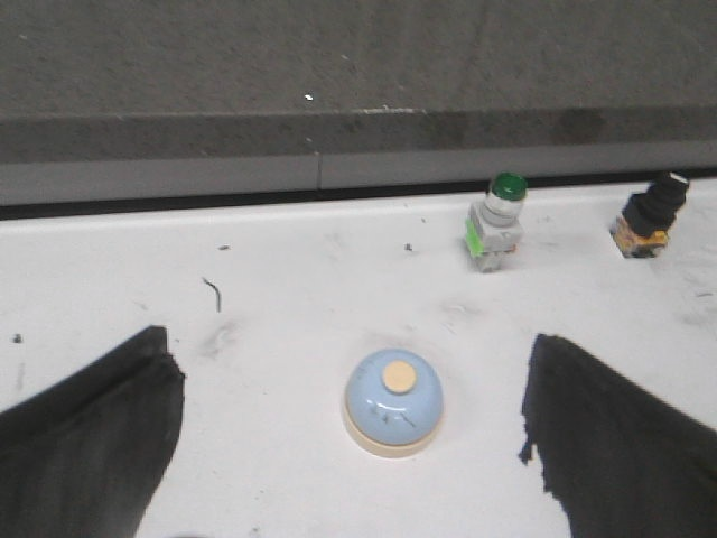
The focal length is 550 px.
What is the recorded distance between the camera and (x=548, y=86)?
1.473 ft

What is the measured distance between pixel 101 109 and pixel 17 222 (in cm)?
12.5

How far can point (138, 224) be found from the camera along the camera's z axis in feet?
1.43

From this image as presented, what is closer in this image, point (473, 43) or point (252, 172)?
point (252, 172)

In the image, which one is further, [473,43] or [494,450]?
[473,43]

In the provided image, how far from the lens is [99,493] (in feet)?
0.25

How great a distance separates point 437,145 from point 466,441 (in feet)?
0.74

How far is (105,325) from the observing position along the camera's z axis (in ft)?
1.22

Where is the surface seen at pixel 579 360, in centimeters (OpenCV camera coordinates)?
(3.7, 2.0, 9.4)

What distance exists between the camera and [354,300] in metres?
0.40

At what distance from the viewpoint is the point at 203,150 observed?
1.341 ft

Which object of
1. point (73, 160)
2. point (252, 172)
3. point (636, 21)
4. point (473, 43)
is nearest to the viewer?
point (73, 160)

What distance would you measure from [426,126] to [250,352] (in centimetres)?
21.3

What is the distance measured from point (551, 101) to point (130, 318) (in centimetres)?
35.3

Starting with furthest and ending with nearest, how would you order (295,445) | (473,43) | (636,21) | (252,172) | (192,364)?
(636,21), (473,43), (252,172), (192,364), (295,445)

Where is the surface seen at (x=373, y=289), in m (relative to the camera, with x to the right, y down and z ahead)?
(0.011, 0.034, 0.413)

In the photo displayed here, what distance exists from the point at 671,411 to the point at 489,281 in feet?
1.16

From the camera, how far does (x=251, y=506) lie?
30.2 cm

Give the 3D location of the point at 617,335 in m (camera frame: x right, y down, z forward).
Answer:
(0.188, 0.066, 0.402)

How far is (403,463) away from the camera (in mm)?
326

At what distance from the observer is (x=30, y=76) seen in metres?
0.40

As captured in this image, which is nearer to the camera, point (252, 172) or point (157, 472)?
point (157, 472)

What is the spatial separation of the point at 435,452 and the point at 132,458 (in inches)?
10.89
